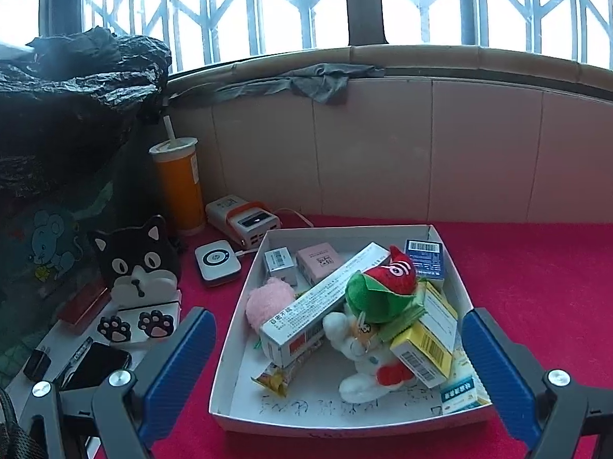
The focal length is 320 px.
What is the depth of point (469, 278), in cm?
41.6
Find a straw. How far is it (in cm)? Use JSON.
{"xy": [169, 128], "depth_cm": 51.1}
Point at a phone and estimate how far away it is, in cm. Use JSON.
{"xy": [94, 366], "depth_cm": 26.8}
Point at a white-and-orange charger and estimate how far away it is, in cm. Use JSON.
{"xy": [244, 226], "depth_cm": 49.3}
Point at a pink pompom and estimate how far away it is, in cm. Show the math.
Position in the image: (267, 301)
Edges: (246, 317), (287, 283)
Span in the image = √((287 − 246)² + (317 − 283)²) = 53 px
Actual span ≈ 6.0 cm
Depth = focal length × actual span ÷ span in the image = 320 × 6.0 ÷ 53 = 36.2 cm
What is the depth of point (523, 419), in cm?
6.0
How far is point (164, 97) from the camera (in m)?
0.535
